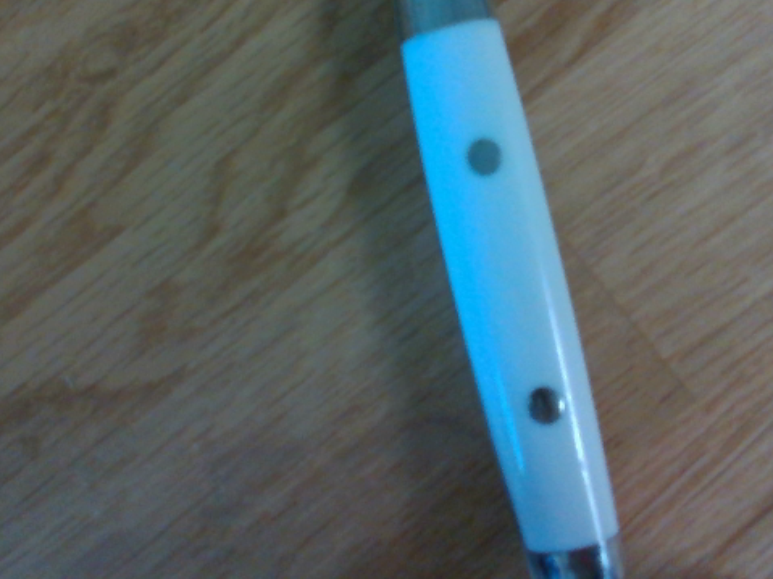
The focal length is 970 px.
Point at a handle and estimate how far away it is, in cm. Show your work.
Location: (501, 271)
Endpoints: (449, 279), (559, 252)
Size in the image = √((559 - 449)² + (279 - 252)²) = 113 px
Real size ≈ 1.6 cm
Distance from the camera = focal length × real size / size in the image = 970 × 1.6 / 113 = 13.7 cm
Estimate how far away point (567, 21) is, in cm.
15.1
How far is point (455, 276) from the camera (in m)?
0.138
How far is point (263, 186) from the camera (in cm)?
14.8
